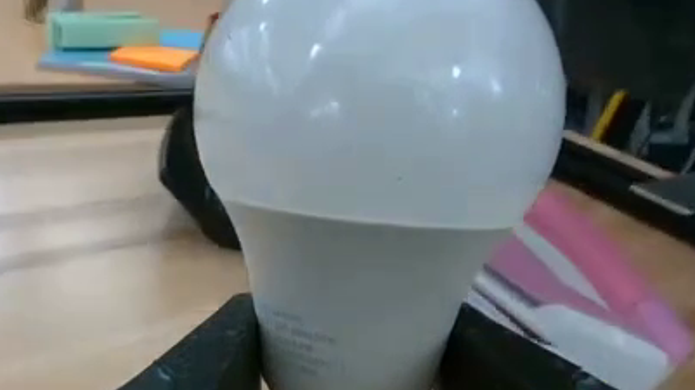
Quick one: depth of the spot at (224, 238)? 31.1 cm
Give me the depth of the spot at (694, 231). 46.9 cm
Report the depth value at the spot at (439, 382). 9.5 cm
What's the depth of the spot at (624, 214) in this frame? 50.1 cm
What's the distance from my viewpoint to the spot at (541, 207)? 30.1 cm
